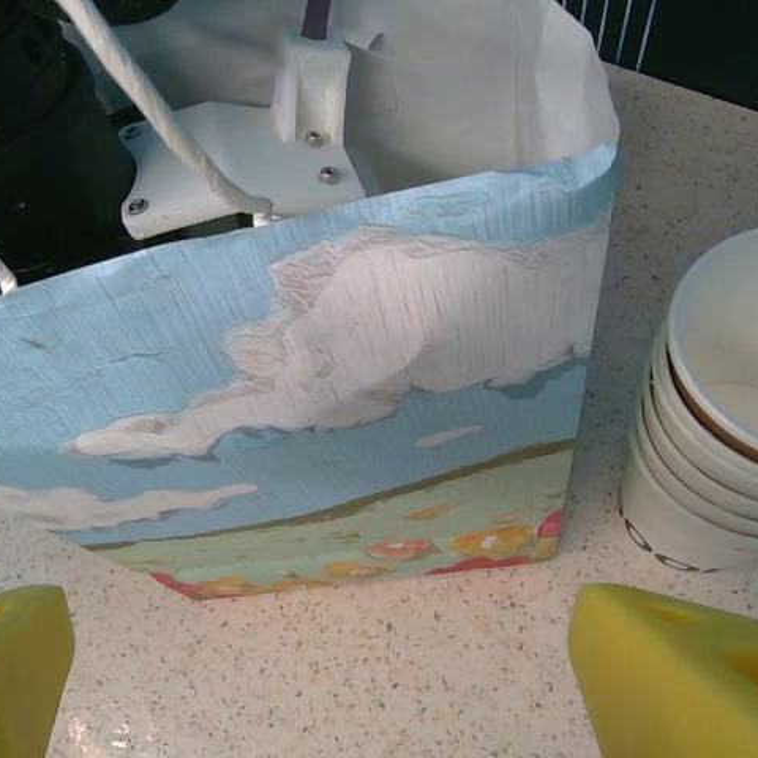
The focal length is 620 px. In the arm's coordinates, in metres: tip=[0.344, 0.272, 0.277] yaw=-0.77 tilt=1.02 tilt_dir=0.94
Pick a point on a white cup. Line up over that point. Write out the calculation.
White cup: at (741, 311)
Where the gripper would land: (433, 714)
Gap right in the image ≈ 0.134 m
Gap up in the image ≈ 0.120 m
Image right, in the arm's axes = (cos(yaw), sin(yaw)) = (cos(-0.77), sin(-0.77)) = (0.718, -0.696)
Image up, in the arm's axes = (-sin(yaw), cos(yaw)) = (0.696, 0.718)
Move = gap right * image right + gap up * image up = 0.134 * (0.718, -0.696) + 0.120 * (0.696, 0.718) = (0.180, -0.007) m
Target = tip + move = (0.344, 0.272) + (0.180, -0.007) = (0.524, 0.265) m
Length of the move = sqrt(0.180^2 + (-0.007)^2) = 0.180 m
Lined up to begin with (within 0.02 m)? 0.180 >= 0.02, so no
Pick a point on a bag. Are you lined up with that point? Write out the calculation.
Bag: at (324, 395)
Where the gripper would land: (433, 714)
Gap right in the image ≈ -0.008 m
Gap up in the image ≈ 0.062 m
Image right, in the arm's axes = (cos(yaw), sin(yaw)) = (cos(-0.77), sin(-0.77)) = (0.718, -0.696)
Image up, in the arm's axes = (-sin(yaw), cos(yaw)) = (0.696, 0.718)
Move = gap right * image right + gap up * image up = -0.008 * (0.718, -0.696) + 0.062 * (0.696, 0.718) = (0.037, 0.050) m
Target = tip + move = (0.344, 0.272) + (0.037, 0.050) = (0.381, 0.322) m
Length of the move = sqrt(0.037^2 + 0.050^2) = 0.062 m
Lined up (within 0.02 m)? 0.062 >= 0.02, so no
